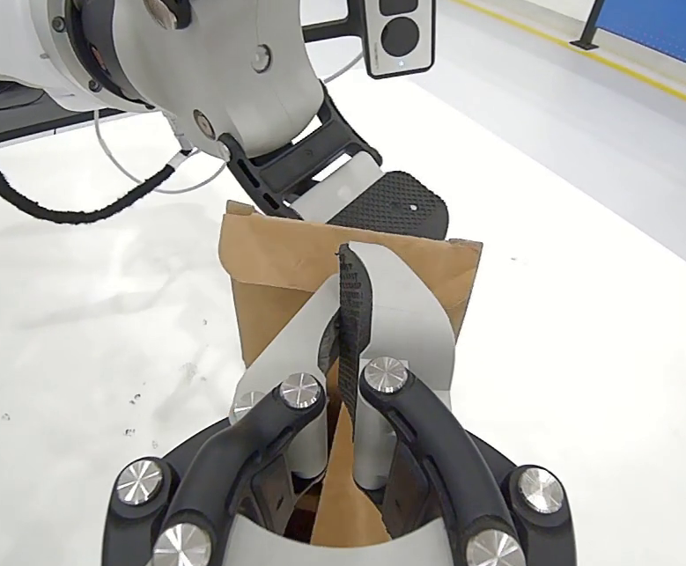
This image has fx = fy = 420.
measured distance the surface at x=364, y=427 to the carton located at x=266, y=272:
63 mm
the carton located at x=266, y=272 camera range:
132 mm
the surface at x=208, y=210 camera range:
379 mm
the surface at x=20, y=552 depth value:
209 mm
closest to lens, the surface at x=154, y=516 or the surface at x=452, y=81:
The surface at x=154, y=516
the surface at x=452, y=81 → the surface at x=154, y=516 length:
2212 mm
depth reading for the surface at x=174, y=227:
364 mm
